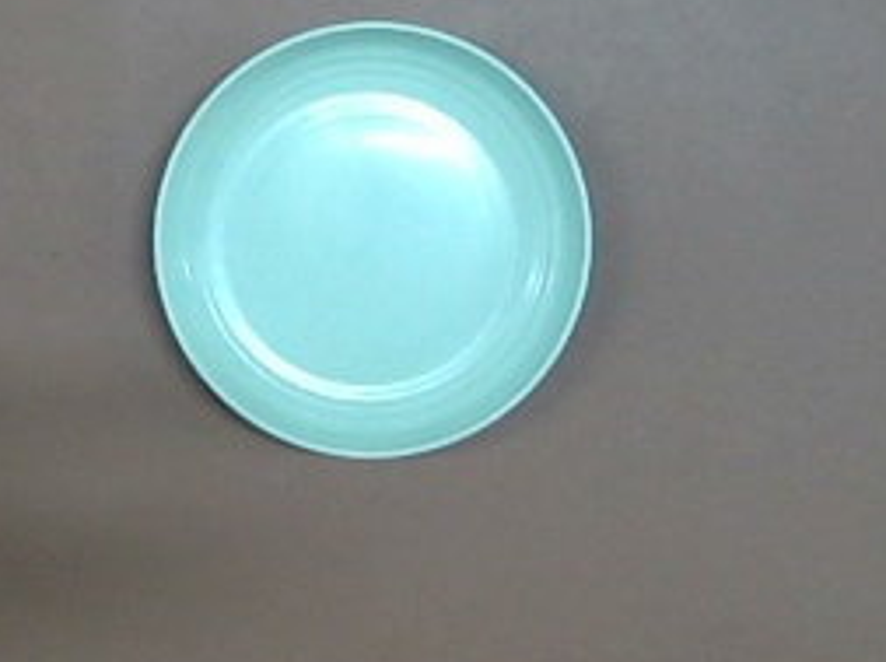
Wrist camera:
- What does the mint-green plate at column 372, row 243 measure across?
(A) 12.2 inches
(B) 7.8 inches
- B
